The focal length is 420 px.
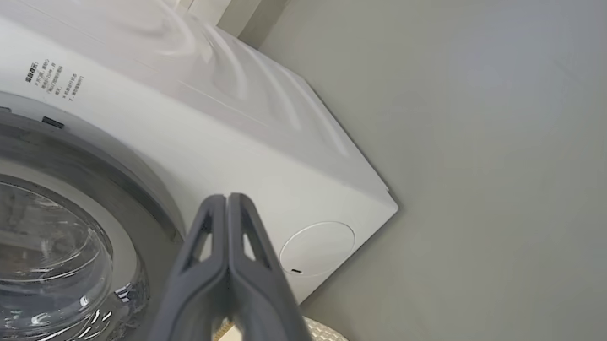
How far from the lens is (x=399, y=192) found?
0.625 metres

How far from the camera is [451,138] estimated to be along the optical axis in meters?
0.590

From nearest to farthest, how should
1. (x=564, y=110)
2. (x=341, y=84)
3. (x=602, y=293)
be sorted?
(x=602, y=293)
(x=564, y=110)
(x=341, y=84)

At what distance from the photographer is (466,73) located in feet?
1.987

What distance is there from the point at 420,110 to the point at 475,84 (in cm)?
8.2

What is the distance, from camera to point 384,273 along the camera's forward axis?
1.976 feet

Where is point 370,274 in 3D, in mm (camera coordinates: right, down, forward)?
(88, 143, 618)

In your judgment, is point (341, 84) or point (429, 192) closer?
point (429, 192)

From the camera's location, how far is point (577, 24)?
510mm

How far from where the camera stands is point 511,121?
0.535 metres

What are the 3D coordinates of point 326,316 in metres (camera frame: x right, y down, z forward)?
(0.030, 0.215, 0.652)

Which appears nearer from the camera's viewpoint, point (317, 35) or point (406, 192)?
point (406, 192)

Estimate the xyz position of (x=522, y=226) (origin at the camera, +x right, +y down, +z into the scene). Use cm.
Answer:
(22.2, 5.7, 48.9)

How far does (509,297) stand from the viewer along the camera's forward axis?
18.74 inches

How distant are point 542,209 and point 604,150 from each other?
78 mm

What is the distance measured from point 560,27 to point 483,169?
182 mm

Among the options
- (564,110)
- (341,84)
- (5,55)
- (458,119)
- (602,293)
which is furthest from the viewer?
(341,84)

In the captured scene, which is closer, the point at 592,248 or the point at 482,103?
the point at 592,248

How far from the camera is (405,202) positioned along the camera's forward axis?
24.03 inches

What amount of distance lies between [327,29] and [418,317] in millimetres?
607

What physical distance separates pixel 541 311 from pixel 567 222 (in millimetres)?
89

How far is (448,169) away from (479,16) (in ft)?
0.730

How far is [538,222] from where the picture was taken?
1.573 feet
